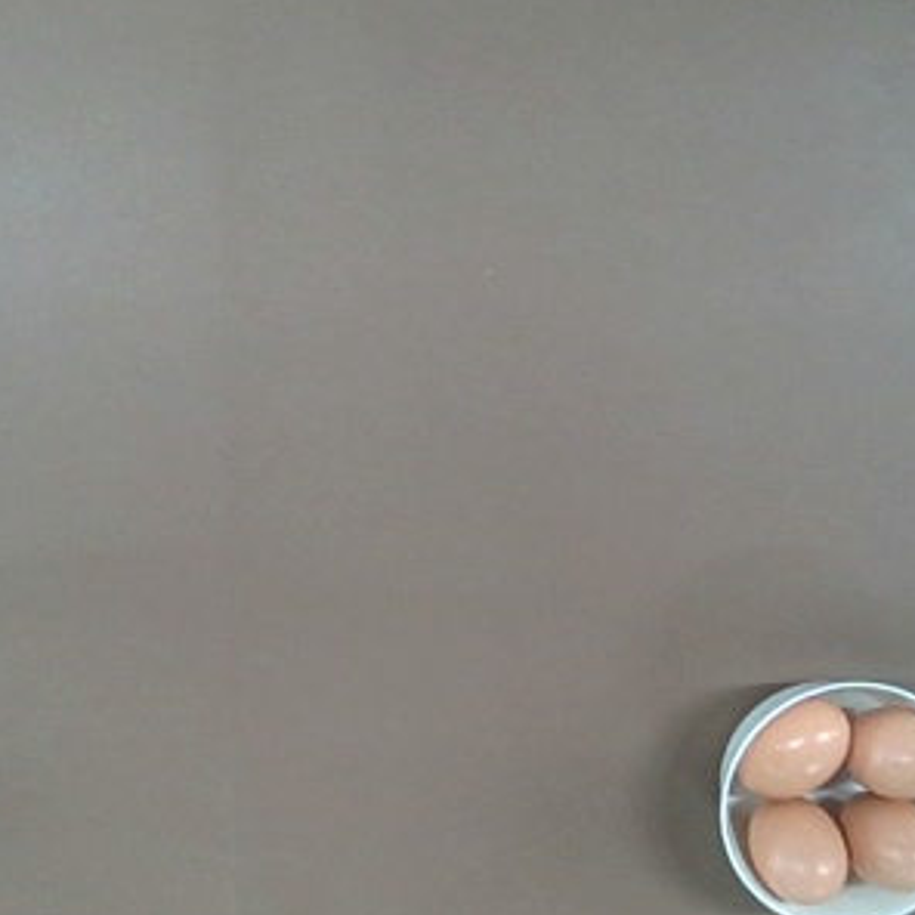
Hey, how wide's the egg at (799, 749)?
Approx. 1.4 inches
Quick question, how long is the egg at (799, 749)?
Approx. 2.0 inches
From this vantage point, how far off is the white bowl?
Approx. 21.7 inches
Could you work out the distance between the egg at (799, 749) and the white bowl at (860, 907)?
Approx. 3.3 inches
